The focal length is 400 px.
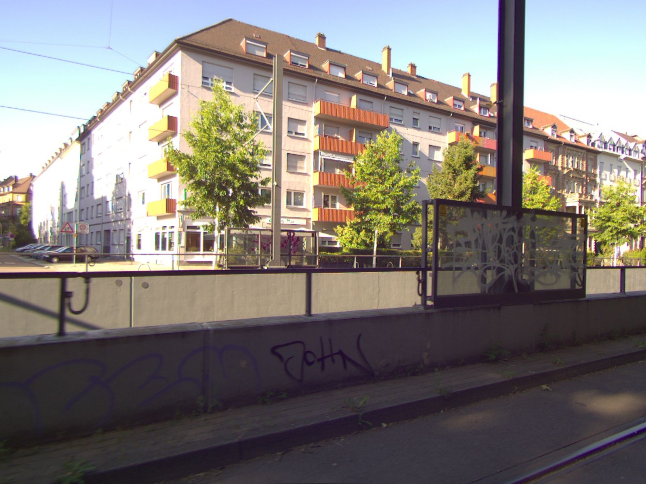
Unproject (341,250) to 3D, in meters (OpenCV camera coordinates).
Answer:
(1.46, 0.64, 32.15)

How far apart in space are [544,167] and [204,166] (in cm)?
4597

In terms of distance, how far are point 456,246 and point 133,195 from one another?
3668cm

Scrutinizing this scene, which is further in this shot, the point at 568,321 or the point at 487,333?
the point at 568,321

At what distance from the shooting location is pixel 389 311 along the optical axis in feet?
46.4

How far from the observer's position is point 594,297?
69.2ft

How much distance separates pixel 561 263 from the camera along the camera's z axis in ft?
18.3

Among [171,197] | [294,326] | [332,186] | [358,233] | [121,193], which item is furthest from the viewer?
[121,193]

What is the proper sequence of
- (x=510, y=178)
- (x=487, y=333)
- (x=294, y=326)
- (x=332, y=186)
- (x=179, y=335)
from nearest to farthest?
(x=487, y=333), (x=510, y=178), (x=179, y=335), (x=294, y=326), (x=332, y=186)

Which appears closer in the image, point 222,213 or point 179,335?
point 179,335

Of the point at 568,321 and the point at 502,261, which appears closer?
the point at 502,261

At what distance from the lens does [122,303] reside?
986cm

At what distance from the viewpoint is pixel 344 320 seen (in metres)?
13.2

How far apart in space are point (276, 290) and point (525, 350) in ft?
25.8

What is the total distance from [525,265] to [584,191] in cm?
6170

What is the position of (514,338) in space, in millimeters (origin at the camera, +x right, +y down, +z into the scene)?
(2439, 1184, 5093)

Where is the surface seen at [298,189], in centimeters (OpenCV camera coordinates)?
(-210, -424, 3336)

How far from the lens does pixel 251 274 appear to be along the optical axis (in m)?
12.0

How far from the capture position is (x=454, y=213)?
113ft

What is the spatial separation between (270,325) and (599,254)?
163ft

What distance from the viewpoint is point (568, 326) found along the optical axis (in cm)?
570

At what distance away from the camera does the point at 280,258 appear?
12.4 meters

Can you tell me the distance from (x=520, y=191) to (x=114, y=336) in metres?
9.44
